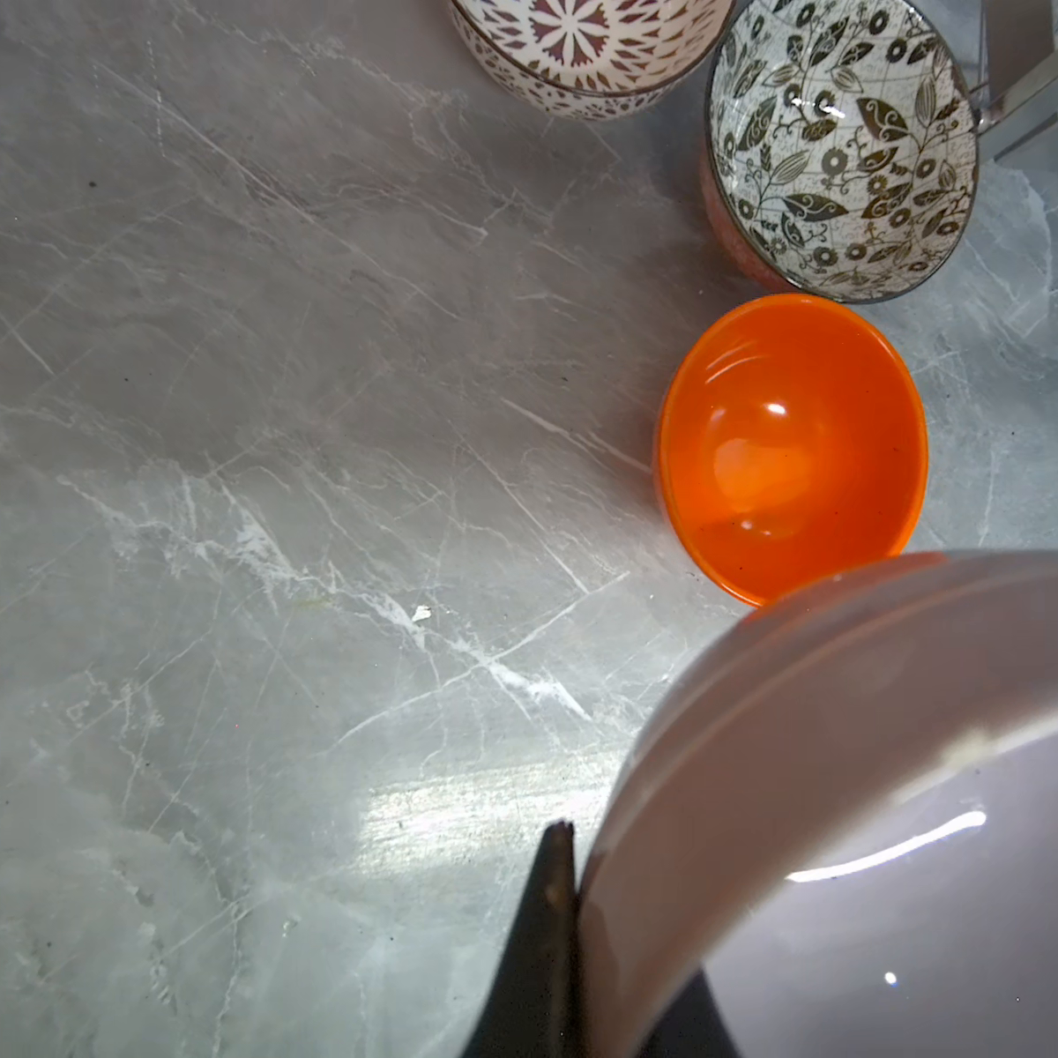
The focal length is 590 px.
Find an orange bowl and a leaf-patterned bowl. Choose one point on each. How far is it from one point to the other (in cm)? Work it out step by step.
Orange bowl: at (789, 424), depth ~ 25.7 cm
Leaf-patterned bowl: at (842, 160), depth ~ 27.1 cm
Offset in the image plane ~ 11.9 cm
Depth offset = 27.1 - 25.7 = 1.4 cm
Total distance = sqrt(offset in the image plane**2 + depth offset**2) = sqrt(11.9**2 + 1.4**2) = 12.0 cm
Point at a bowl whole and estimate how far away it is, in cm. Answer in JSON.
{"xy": [589, 56], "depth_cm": 24.6}
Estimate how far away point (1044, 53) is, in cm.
23.5
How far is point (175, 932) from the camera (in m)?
0.23
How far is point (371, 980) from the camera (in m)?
0.24
